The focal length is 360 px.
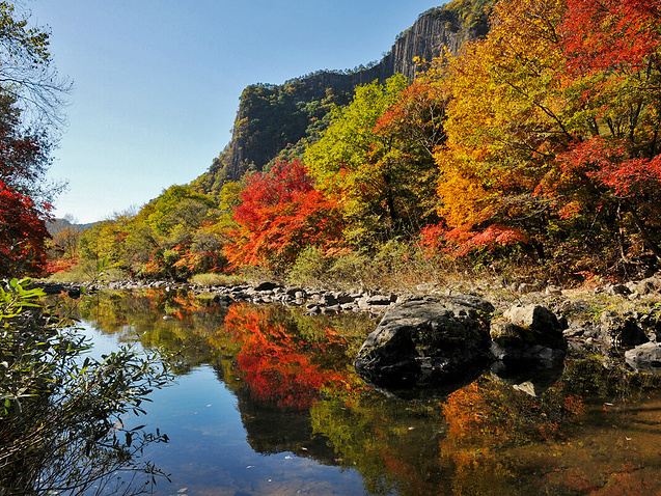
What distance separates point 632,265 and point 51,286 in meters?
29.0

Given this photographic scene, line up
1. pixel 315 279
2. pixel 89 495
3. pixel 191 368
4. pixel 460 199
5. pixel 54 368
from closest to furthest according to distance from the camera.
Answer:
1. pixel 54 368
2. pixel 89 495
3. pixel 191 368
4. pixel 460 199
5. pixel 315 279

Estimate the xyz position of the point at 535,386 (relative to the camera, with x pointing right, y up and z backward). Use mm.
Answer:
(2701, -1818, -4734)

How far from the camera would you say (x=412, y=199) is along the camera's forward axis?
50.9 feet

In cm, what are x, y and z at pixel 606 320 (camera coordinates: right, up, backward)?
(499, -130, -649)

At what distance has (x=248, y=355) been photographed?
7.09 m

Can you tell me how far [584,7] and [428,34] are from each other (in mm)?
82645

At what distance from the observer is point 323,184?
1667 centimetres

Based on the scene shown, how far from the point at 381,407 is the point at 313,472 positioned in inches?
57.6

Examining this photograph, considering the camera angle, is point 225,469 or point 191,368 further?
point 191,368

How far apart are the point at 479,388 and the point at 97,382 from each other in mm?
4408

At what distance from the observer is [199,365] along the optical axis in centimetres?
654

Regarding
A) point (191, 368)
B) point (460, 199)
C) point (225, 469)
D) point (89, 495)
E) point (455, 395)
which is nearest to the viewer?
point (89, 495)

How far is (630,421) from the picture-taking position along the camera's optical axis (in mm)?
3535

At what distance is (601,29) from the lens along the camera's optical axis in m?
7.35

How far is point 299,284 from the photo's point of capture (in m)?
16.7

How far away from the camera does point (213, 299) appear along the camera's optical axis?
1716 centimetres

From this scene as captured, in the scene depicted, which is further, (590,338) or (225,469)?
(590,338)

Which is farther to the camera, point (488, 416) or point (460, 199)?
point (460, 199)

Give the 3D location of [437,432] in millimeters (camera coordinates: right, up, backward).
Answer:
(1076, -1848, -3638)

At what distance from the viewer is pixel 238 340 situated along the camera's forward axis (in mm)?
8394

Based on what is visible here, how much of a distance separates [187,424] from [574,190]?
985 centimetres

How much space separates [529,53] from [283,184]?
45.5 feet
